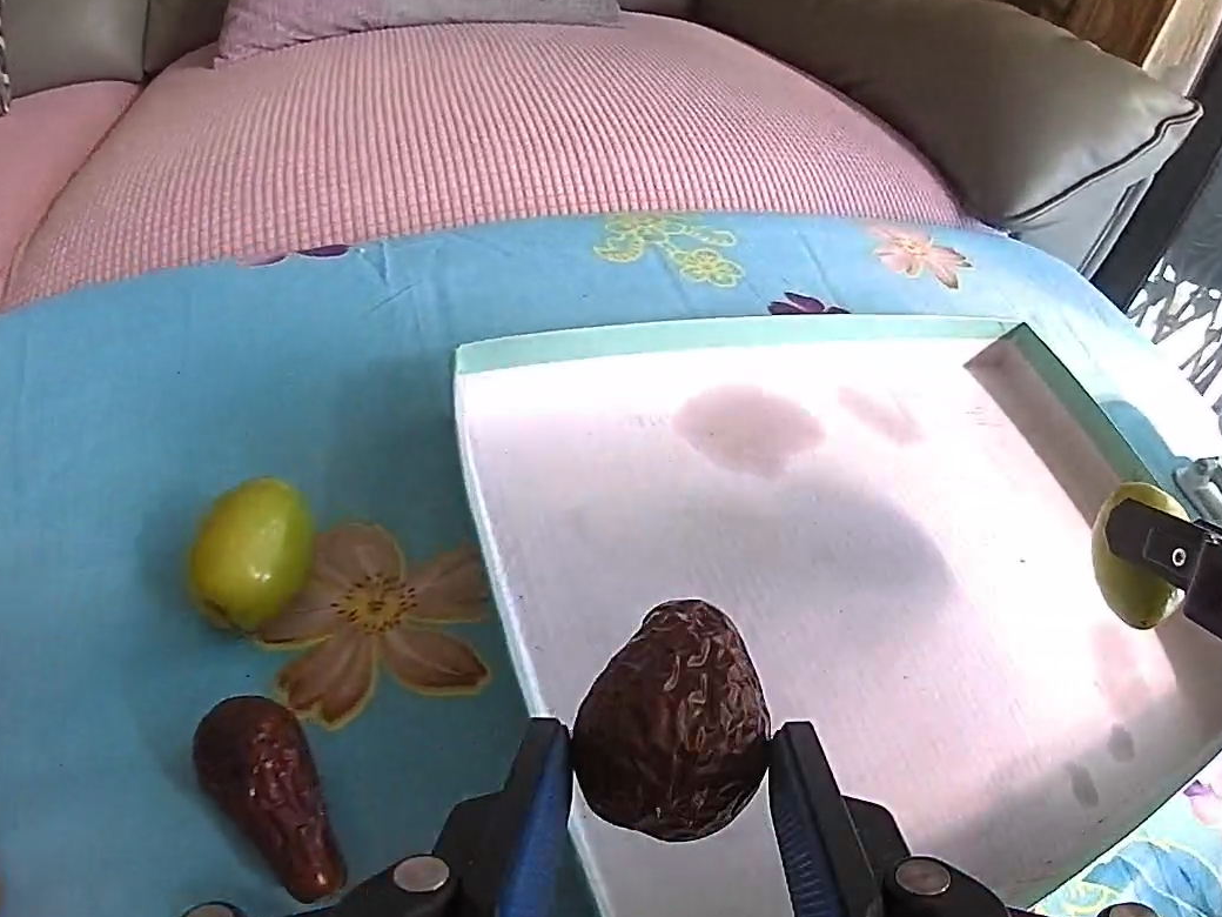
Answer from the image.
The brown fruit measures 34 millimetres across.
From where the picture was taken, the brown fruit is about 117 millimetres away.
